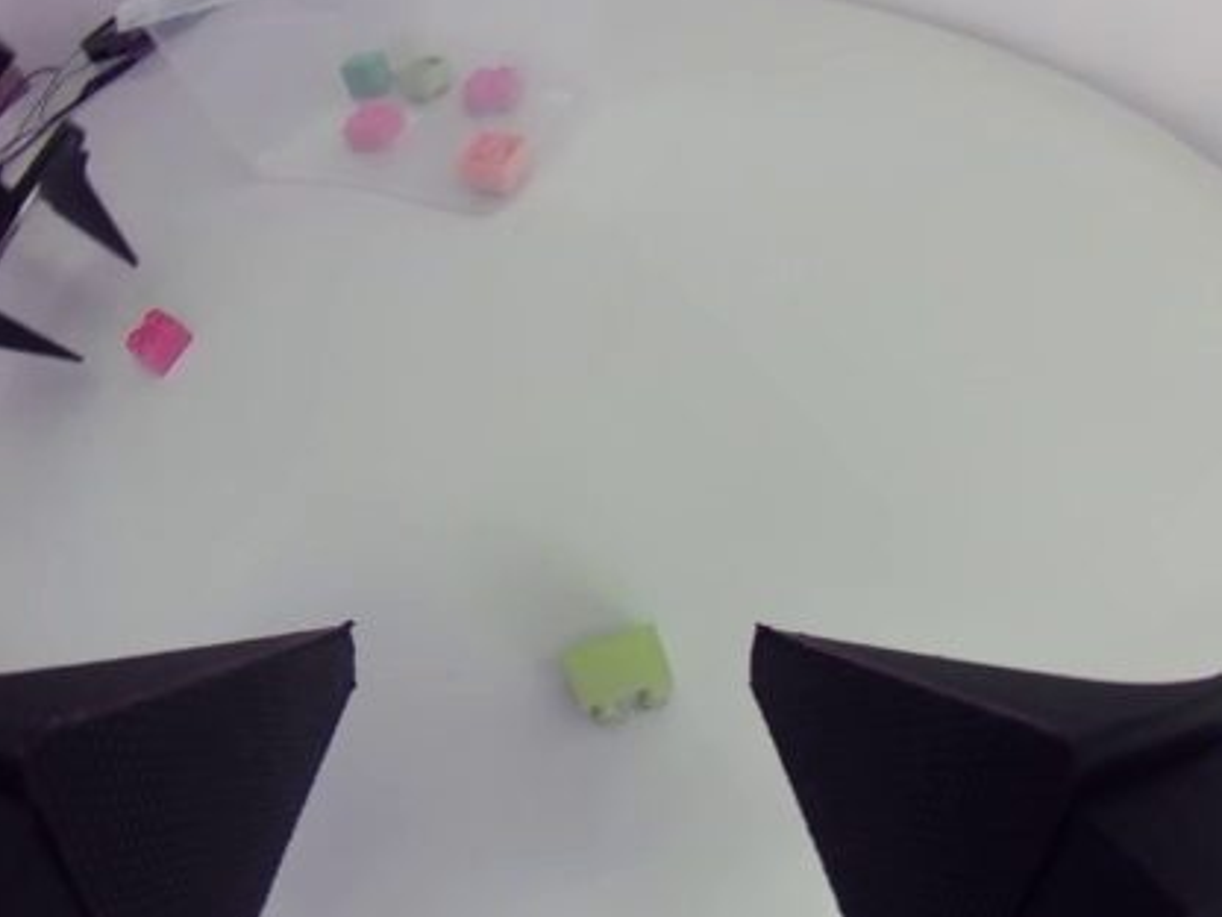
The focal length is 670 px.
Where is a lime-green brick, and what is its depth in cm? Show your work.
Location: (618, 665)
Opposite edges: (574, 690), (669, 658)
Apparent size = √((669 − 574)² + (690 − 658)²) = 100 px
True size ≈ 3.1 cm
Depth = focal length × true size / apparent size = 670 × 3.1 / 100 = 20.8 cm
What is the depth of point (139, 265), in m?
0.42
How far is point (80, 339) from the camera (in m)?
0.40
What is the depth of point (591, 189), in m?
0.35
